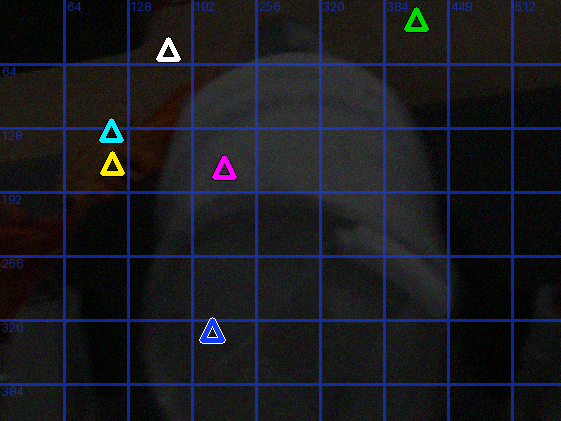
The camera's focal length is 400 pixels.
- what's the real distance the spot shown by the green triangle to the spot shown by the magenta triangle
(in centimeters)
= 31.8
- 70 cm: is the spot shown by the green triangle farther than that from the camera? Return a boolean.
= false
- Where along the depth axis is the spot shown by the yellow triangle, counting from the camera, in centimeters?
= 19.9
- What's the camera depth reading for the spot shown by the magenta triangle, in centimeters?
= 8.9
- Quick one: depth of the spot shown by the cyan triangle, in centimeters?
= 28.0
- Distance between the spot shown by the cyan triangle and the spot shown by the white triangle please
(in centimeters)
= 11.3
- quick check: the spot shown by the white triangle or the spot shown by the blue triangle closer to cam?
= spot shown by the blue triangle
